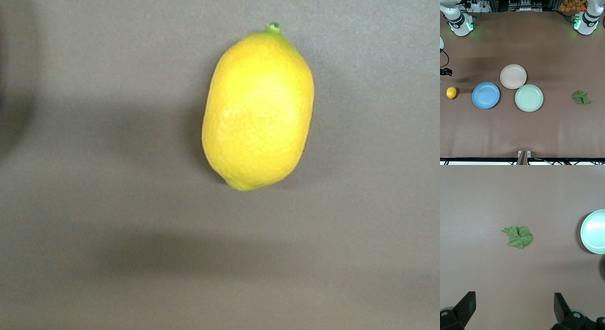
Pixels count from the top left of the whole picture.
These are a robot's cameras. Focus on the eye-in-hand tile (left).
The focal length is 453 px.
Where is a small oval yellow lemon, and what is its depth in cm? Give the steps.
Location: (257, 108)
Opposite edges: (244, 191), (275, 23)
Size in pixels = √((275 − 244)² + (191 − 23)²) = 171 px
Actual size ≈ 9.3 cm
Distance = focal length × actual size / size in pixels = 453 × 9.3 / 171 = 24.6 cm
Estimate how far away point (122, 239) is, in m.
0.308
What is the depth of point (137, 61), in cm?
27.6
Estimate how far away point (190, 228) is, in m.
0.306
